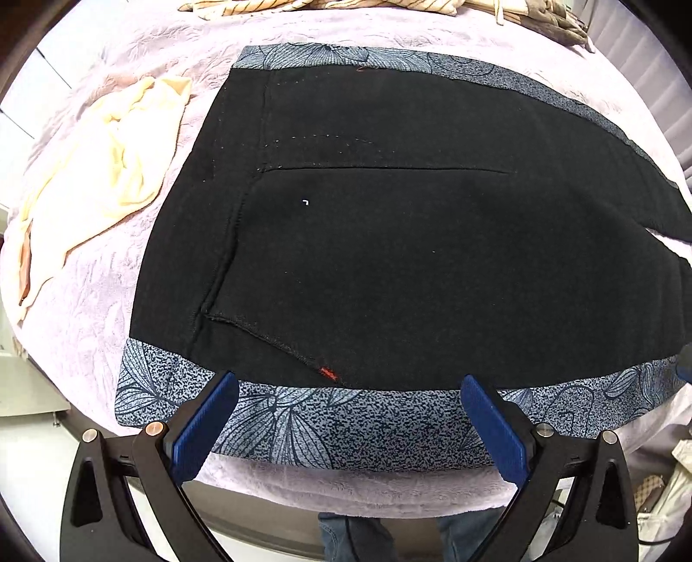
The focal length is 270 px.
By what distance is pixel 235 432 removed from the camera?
12.4cm

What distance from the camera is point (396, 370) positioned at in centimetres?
13.2

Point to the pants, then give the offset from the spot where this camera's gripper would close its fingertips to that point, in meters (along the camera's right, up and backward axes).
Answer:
[389, 241], offset (0.024, 0.065, -0.019)

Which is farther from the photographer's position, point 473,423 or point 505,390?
point 505,390

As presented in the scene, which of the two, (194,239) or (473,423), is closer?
(473,423)

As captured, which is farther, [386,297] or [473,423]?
[386,297]

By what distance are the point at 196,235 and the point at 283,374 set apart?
0.11 meters

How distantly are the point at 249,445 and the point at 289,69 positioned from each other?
1.013ft

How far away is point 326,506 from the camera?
13.2 centimetres

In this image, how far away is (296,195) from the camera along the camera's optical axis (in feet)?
0.53

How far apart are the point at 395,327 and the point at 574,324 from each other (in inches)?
4.77

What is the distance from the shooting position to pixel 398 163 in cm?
16.3

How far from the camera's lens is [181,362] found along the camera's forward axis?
0.13 m

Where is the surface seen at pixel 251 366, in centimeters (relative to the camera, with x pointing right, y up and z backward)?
(-5.3, -3.9, -13.6)

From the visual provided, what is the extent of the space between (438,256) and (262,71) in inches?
9.66

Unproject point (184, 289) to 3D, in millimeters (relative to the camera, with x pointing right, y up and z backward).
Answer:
(-99, 3, -142)

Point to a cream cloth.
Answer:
(100, 172)

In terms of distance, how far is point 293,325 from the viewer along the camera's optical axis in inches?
5.50

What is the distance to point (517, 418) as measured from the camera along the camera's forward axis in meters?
0.07

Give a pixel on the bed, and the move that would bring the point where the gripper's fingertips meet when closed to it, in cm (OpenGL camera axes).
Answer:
(355, 483), offset (0.5, -7.8, 0.0)
